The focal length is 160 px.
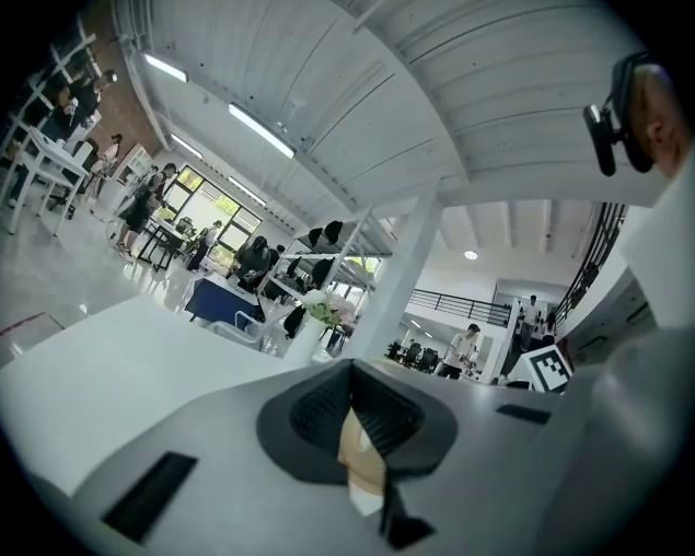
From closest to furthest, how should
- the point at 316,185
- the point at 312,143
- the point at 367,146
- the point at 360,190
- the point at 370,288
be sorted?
the point at 370,288
the point at 367,146
the point at 312,143
the point at 360,190
the point at 316,185

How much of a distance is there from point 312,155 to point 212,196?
349.0 cm

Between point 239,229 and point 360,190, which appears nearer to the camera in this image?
point 360,190

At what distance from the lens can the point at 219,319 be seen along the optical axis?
4.904 feet

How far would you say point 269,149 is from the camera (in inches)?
95.26

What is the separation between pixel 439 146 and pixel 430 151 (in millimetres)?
118

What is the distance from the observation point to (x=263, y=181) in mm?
3447

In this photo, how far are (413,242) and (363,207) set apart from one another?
1620 millimetres

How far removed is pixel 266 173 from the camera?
10.544ft

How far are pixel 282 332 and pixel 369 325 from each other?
873 millimetres

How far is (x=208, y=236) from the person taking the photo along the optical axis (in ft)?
11.39

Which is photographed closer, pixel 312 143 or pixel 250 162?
pixel 312 143

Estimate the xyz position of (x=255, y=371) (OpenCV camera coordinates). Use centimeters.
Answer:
(-29.4, 30.0, 44.7)

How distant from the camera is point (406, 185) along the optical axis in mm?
1988

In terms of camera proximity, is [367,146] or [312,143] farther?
[312,143]

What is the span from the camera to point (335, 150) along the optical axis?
1.97 metres

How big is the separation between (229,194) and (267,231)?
1.59 meters

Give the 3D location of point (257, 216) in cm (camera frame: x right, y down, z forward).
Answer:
(-250.1, -172.7, 412.2)

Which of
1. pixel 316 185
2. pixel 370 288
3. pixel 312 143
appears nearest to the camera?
pixel 370 288

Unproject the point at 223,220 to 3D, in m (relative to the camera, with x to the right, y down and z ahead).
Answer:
(-3.452, -1.608, 3.852)

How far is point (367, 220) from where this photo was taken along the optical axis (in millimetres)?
1386

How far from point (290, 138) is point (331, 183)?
0.98m

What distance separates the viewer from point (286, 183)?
3293mm
